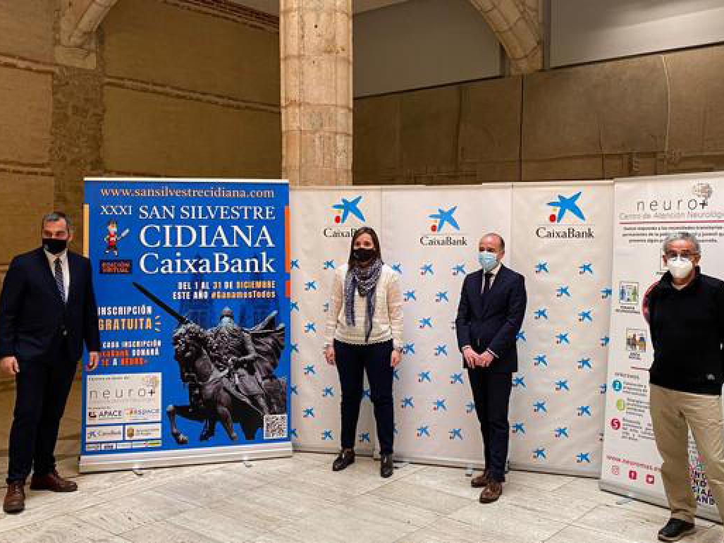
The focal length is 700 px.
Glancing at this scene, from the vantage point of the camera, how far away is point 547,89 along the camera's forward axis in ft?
32.0

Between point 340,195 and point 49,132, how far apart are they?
5300 mm

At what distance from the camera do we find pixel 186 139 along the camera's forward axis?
33.5 feet

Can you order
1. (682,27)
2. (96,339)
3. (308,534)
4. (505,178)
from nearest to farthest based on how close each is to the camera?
(308,534), (96,339), (682,27), (505,178)

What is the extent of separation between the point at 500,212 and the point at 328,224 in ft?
4.18

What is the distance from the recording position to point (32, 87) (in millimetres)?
8626

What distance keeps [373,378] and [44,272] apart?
220cm

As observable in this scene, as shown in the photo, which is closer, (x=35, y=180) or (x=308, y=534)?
(x=308, y=534)

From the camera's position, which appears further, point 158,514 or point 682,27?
point 682,27

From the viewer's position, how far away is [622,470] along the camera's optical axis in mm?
4321

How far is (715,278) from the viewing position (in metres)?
3.52

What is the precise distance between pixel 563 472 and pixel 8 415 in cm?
527

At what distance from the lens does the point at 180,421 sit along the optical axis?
5.04 m

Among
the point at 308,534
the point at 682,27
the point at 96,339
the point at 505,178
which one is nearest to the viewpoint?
the point at 308,534

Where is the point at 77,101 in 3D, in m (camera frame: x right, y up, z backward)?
(-3.64, 2.18, -9.06)

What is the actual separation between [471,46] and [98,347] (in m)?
7.80

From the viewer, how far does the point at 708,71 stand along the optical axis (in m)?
8.36

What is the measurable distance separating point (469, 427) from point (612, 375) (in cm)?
106

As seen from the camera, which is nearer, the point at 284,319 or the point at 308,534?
the point at 308,534

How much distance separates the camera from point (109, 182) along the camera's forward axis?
4.96m

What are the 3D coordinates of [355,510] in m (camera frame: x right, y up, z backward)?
(-0.04, -1.40, -4.10)

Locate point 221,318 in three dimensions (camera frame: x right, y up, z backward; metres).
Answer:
(-1.02, -0.34, -5.10)

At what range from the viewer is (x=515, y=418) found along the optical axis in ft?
15.9
